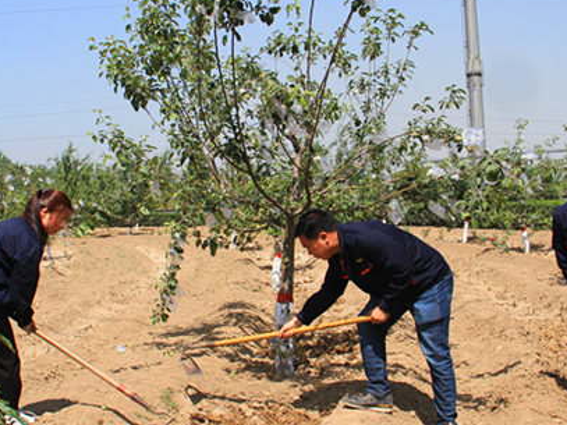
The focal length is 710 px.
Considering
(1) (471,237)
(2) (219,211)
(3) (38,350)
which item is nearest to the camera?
(2) (219,211)

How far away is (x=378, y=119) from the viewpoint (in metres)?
6.68

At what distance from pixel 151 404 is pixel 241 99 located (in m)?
2.47

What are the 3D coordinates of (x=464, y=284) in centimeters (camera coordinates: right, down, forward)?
(257, 104, 1039)

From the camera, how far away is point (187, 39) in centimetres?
585

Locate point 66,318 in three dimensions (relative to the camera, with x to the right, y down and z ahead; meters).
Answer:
(-2.57, 1.25, 8.20)

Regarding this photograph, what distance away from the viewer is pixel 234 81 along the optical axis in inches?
193

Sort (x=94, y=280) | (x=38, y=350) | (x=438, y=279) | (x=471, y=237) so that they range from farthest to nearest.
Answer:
(x=471, y=237) → (x=94, y=280) → (x=38, y=350) → (x=438, y=279)

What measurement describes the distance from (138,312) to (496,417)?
502cm

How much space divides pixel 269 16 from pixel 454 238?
1168cm

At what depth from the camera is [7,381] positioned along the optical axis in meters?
4.28

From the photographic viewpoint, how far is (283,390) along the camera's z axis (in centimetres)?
589

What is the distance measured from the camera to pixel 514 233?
55.0 ft

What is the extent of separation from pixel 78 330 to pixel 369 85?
13.6 ft

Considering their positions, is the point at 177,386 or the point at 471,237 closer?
the point at 177,386

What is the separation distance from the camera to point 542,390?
18.6 feet

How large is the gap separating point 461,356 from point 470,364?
0.94 feet

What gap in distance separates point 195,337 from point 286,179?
234cm

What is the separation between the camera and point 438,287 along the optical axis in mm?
4730

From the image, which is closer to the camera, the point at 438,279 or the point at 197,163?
the point at 438,279

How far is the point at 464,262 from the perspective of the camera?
39.2 feet

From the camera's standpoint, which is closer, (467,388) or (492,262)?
(467,388)

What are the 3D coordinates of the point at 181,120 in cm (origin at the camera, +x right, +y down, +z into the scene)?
(-88, -79, 606)
